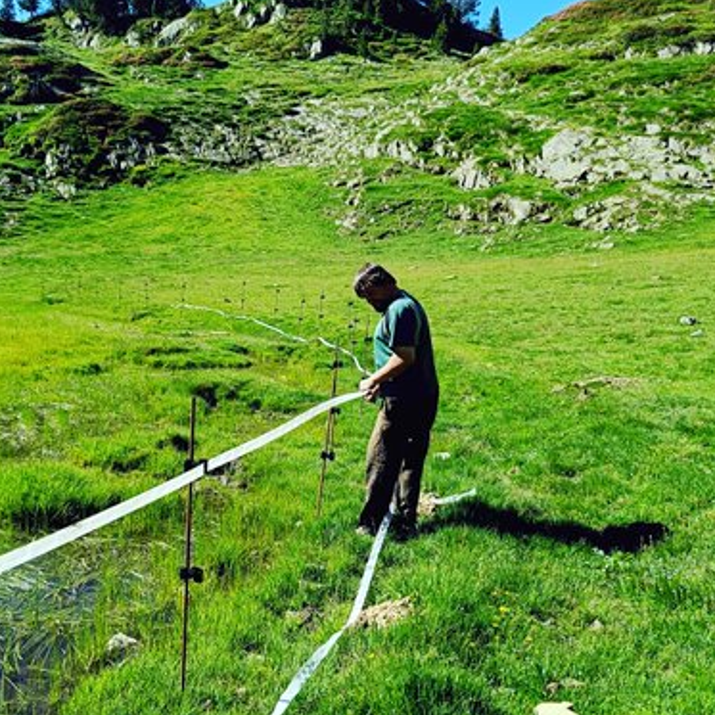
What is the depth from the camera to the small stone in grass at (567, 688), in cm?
574.6
